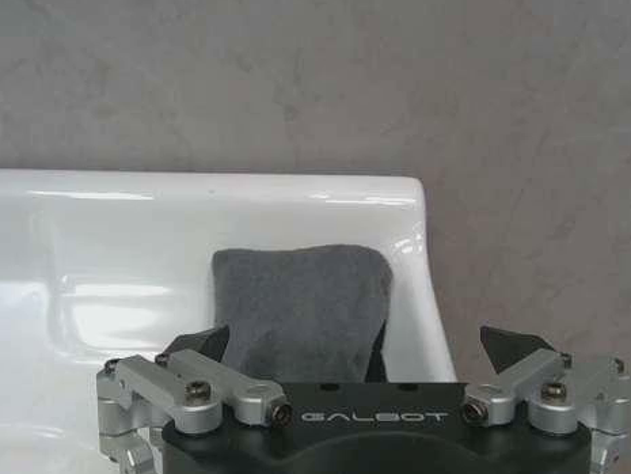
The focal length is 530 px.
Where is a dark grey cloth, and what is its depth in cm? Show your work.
Location: (304, 311)
Endpoints: (216, 313), (387, 313)
Apparent size = 387 - 216 = 171 px
Physical size: about 8.7 cm
Depth = focal length * physical size / apparent size = 530 * 8.7 / 171 = 27.0 cm
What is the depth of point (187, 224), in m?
0.305
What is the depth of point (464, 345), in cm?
45.8
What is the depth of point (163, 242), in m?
0.305
